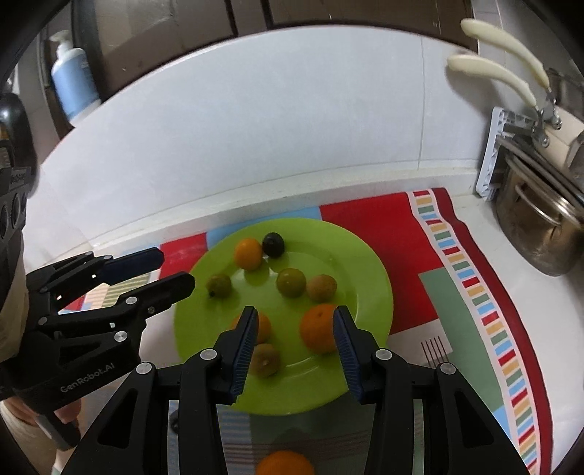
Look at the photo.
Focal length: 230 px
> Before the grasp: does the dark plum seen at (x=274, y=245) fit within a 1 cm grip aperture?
No
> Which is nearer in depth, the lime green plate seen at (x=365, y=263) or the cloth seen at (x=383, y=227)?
lime green plate
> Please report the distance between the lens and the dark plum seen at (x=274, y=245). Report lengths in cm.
24.8
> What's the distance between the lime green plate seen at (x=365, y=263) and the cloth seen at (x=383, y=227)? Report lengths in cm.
7.4
